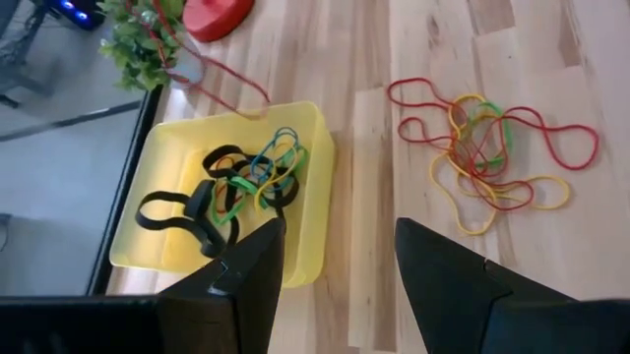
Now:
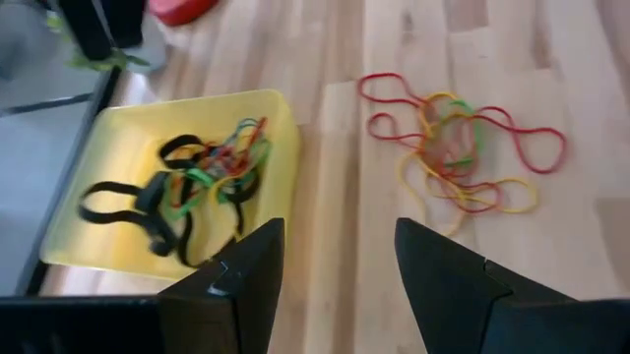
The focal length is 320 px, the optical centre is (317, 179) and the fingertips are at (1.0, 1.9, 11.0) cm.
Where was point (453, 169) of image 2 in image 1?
[484, 169]
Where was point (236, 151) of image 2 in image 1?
[275, 159]
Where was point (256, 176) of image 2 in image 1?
[295, 182]
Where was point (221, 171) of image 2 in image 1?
[262, 178]
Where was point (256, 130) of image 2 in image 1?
[292, 138]
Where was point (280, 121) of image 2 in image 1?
[316, 131]
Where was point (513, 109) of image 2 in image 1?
[542, 108]
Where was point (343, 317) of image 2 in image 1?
[384, 313]
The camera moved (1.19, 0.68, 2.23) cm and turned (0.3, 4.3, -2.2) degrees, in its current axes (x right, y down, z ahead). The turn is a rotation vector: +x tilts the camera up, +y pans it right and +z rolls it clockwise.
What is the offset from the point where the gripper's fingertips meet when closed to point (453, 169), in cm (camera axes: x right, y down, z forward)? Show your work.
Match in image 1: (484, 169)
Lens distortion: small
Without the rotation = (484, 169) rotated by (-0.3, -4.3, 2.2) degrees = (455, 177)
Shift in y = 177 - 169 = 8 px, too small to triangulate
Depth by eye ≈ 28.0 cm
Right of the camera = (x - centre x) · depth / focal length = (453 - 317) · 28.0 / 320 = 11.9 cm
Down from the camera = (y - centre y) · depth / focal length = (169 - 179) · 28.0 / 320 = -0.9 cm
From the fingertips = (right, down, depth) - fingertips = (11.9, -0.9, 28.0) - (1.0, 1.9, 11.0) = (10.9, -2.8, 17.0) cm
If I closed now, would that point be between the fingertips? no
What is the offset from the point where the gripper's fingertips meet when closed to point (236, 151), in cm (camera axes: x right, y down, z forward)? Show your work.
Match in image 1: (275, 159)
Lens distortion: small
Without the rotation = (275, 159) rotated by (-0.3, -4.3, 2.2) degrees = (251, 158)
Shift in x = 251 - 236 = 15 px
Pixels from centre = 251 - 317 = -66 px
Depth = (focal length · move right - pixels from centre · move ahead) / shift = (320 · 1.19 - (-66) · 2.23) / 15 = (380.8 - (-147.18)) / 15 = 527.98 / 15 = 35.2 cm
Right of the camera = (x - centre x) · depth / focal length = (236 - 317) · 35.2 / 320 = -8.9 cm
Down from the camera = (y - centre y) · depth / focal length = (151 - 179) · 35.2 / 320 = -3.1 cm
From the fingertips = (right, down, depth) - fingertips = (-8.9, -3.1, 35.2) - (1.0, 1.9, 11.0) = (-9.9, -5.0, 24.2) cm
If I closed now, would that point be between the fingertips? no
